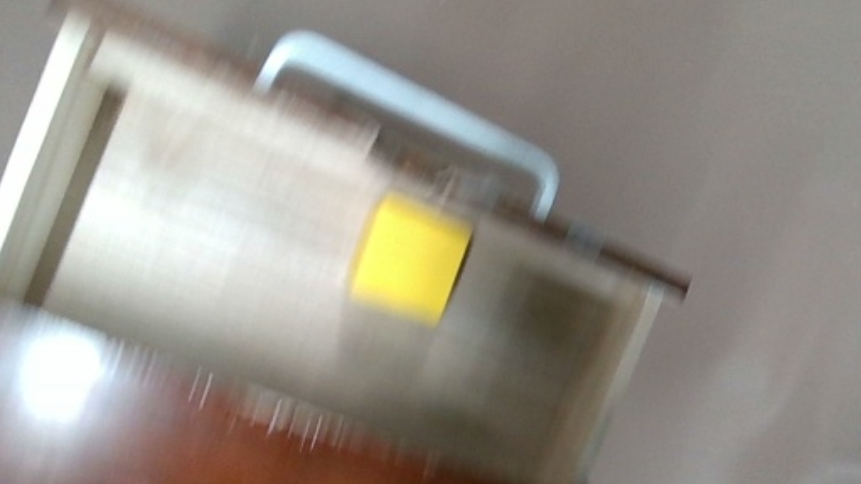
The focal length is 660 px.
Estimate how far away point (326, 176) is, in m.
0.356
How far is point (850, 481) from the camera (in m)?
0.638
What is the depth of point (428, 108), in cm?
36.5
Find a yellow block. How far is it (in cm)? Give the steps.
Location: (408, 260)
Opposite edges: (391, 311), (427, 208)
Span in pixels = √((427 − 391)² + (311 − 208)²) = 109 px
Actual span ≈ 6.0 cm
Distance = focal length × actual span ÷ span in pixels = 660 × 6.0 ÷ 109 = 36.3 cm
